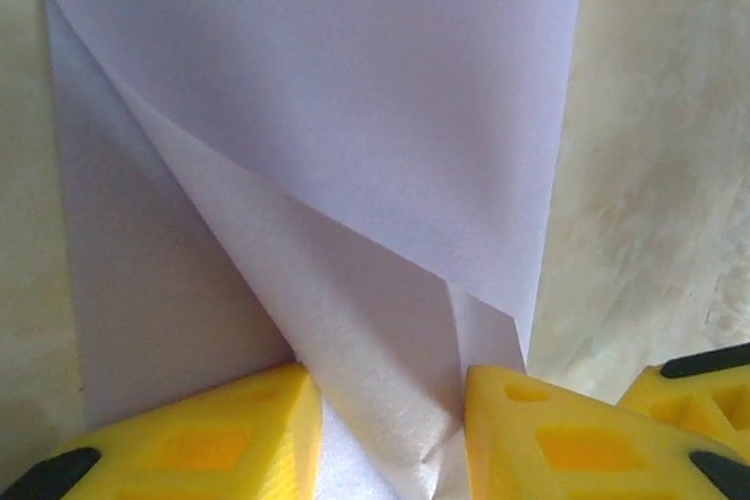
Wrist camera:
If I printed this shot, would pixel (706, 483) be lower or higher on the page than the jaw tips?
Lower

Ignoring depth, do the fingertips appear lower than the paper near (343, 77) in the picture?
Yes

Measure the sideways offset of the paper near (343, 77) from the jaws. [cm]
0.7 centimeters left

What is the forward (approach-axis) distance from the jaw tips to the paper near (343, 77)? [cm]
Approx. 1.3 centimeters

